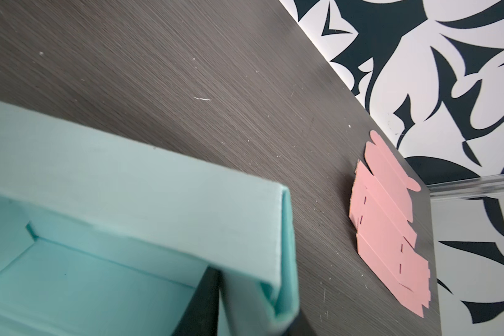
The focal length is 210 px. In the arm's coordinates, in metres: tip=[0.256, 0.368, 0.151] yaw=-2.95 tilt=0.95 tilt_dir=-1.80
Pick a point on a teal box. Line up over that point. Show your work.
Teal box: pixel (121, 189)
Where the gripper would land: (170, 254)
Offset right in the image ≈ -0.053 m
Offset up in the image ≈ 0.031 m
Image right, in the arm's axes = (cos(yaw), sin(yaw)) = (cos(-2.95), sin(-2.95)) = (-0.982, -0.190)
Image up, in the arm's axes = (-sin(yaw), cos(yaw)) = (0.190, -0.982)
Move = offset right × image right + offset up × image up = -0.053 × (-0.982, -0.190) + 0.031 × (0.190, -0.982) = (0.058, -0.020) m
Goal = tip + move = (0.256, 0.368) + (0.058, -0.020) = (0.314, 0.348) m
Distance to move = √(0.058² + (-0.020)²) = 0.061 m
Lined up already (within 0.02 m)? 0.061 ≥ 0.02, so no
